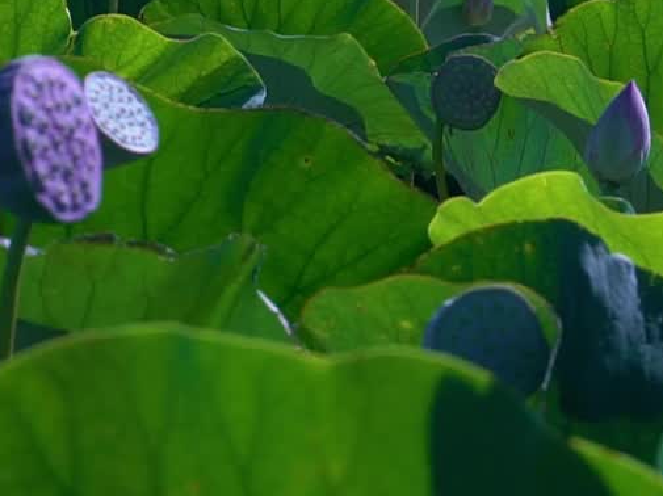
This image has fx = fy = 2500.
(1) What's the range from the camera to the lotus seed pod near 34,142?
Solution: 111.9 cm
(2) How far into the scene is pixel 58,154, counting from the camera?
Solution: 112.9 cm
(3) Is it more than 200 cm from the camera to pixel 507,354? Write 1 for yes and 0 for no.
Solution: 0
(4) What depth would a depth sensor at the camera report for pixel 29,101?
Solution: 111.8 cm
(5) What distance is there between the lotus seed pod near 34,142 and pixel 17,158?
Solution: 1.1 cm
(6) Distance between pixel 58,154 and pixel 29,101 please
Solution: 2.8 cm
(7) Where along the depth axis is pixel 17,158, counting from the camera?
Solution: 111.4 cm
